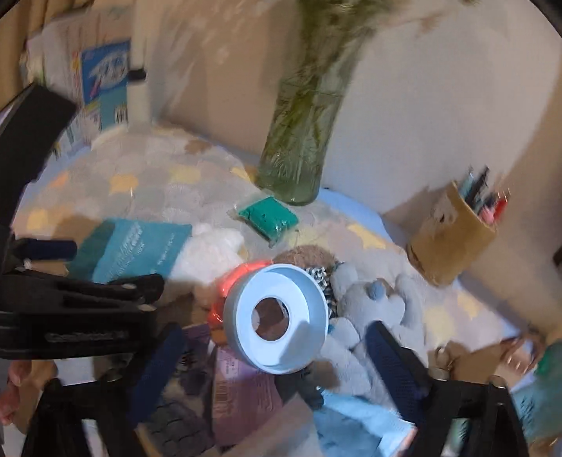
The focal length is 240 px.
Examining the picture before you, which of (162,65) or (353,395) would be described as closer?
(353,395)

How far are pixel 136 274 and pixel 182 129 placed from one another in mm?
332

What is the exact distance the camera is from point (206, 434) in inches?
3.64

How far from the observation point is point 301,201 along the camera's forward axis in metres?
0.324

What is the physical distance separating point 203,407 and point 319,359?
0.265ft

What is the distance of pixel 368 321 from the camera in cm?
16.7

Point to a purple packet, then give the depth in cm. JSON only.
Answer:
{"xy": [246, 401], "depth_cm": 11.1}

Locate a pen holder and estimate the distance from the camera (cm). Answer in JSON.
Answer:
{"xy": [454, 237], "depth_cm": 23.4}

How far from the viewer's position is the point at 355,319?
0.560 ft

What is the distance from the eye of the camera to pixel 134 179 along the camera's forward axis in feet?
0.959

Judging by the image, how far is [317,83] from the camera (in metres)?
0.235

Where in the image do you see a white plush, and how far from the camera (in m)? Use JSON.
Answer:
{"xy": [211, 253], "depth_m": 0.193}

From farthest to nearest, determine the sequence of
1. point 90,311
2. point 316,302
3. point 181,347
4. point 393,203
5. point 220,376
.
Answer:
point 393,203 → point 316,302 → point 220,376 → point 181,347 → point 90,311

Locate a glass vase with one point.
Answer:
(301, 144)

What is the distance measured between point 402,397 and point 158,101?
56.8 cm

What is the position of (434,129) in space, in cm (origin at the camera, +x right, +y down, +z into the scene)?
(20.0, -13.6, 25.2)

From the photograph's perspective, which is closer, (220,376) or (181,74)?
(220,376)

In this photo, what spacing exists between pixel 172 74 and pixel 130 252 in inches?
14.72

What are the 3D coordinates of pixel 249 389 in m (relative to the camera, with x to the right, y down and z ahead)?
(-0.018, 0.095, 0.119)

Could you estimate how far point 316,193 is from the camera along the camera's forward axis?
1.096 feet

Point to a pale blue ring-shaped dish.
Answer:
[276,318]

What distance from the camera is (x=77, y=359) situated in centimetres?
12.7

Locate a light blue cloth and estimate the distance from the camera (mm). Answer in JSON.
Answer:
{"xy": [355, 438], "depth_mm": 120}
